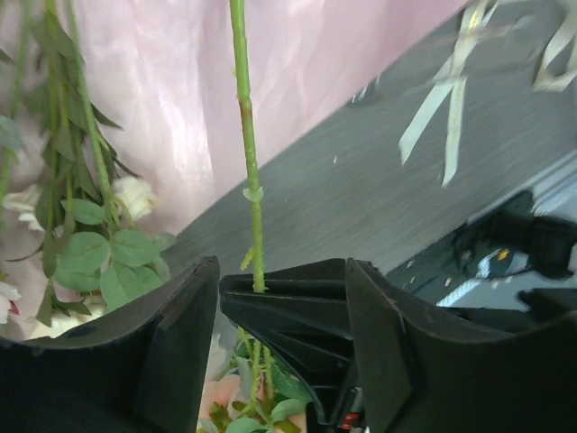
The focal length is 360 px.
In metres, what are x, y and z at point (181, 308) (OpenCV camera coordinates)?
(-0.028, 0.024, 0.093)

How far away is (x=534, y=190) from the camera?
63.8cm

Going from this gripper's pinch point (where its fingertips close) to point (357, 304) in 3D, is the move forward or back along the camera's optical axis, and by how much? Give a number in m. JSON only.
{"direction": "back", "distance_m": 0.029}

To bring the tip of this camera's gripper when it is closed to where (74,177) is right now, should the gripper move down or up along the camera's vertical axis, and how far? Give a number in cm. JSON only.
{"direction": "up", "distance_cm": 5.3}

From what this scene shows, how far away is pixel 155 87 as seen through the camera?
337mm

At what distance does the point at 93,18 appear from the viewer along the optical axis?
304 millimetres

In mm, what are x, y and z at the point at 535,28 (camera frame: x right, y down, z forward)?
(389, -300, 553)

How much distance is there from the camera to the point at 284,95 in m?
0.358

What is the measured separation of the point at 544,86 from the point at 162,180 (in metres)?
0.632

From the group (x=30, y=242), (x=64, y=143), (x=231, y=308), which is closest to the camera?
(x=231, y=308)

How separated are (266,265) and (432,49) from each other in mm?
363

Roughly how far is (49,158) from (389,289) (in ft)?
0.980

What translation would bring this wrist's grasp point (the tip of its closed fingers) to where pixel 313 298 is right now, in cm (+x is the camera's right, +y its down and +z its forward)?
(1.7, 2.6, 4.9)

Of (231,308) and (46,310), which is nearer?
(231,308)

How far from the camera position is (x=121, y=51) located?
1.043ft

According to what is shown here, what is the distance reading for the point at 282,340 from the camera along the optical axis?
0.688 ft

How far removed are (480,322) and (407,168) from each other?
30.7cm

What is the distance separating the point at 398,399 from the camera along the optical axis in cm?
7.9

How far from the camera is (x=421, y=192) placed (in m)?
0.516

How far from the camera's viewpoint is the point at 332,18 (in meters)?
0.337

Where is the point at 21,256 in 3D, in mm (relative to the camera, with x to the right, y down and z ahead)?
(-239, 34, 311)

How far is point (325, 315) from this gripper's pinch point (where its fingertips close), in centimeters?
5.7

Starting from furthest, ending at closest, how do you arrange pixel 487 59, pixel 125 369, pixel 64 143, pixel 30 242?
pixel 487 59 > pixel 30 242 > pixel 64 143 > pixel 125 369

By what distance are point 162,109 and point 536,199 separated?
2.157 feet

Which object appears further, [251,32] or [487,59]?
[487,59]

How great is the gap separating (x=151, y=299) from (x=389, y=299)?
6.4 cm
